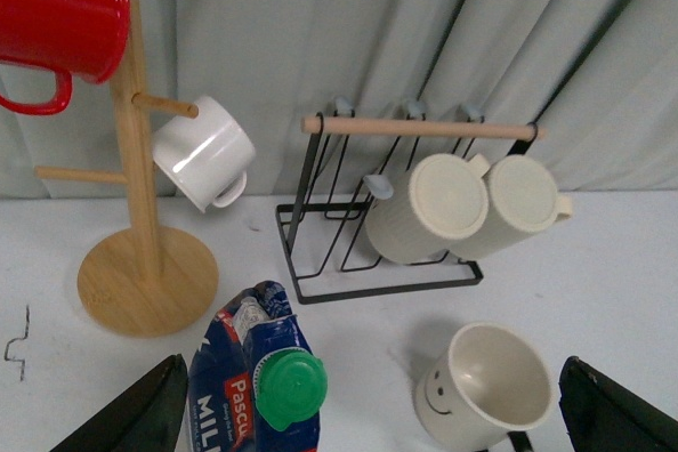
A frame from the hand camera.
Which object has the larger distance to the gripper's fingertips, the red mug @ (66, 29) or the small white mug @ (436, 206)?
small white mug
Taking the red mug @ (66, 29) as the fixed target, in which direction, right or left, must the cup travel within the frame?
left
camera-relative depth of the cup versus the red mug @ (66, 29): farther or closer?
farther
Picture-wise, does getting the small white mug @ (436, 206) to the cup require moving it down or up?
down
